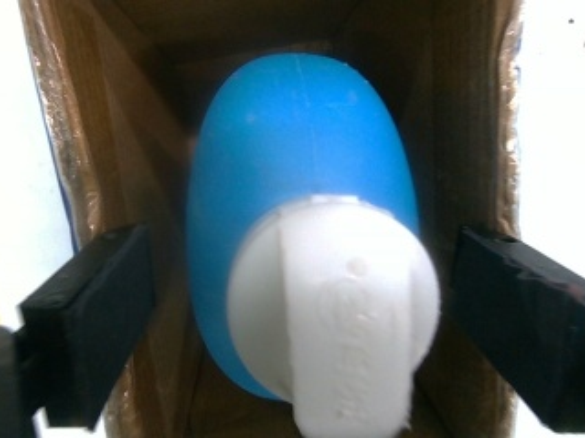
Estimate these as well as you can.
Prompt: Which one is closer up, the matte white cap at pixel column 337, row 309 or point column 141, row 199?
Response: The matte white cap at pixel column 337, row 309.

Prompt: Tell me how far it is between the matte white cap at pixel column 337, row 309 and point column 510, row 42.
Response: 7.1 cm.

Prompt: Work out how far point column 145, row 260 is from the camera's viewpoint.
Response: 8.3 cm.

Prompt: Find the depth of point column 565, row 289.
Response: 6.6 cm.

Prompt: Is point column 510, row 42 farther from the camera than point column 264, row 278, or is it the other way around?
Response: Point column 510, row 42.

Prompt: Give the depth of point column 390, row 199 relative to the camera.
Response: 8.3 cm.

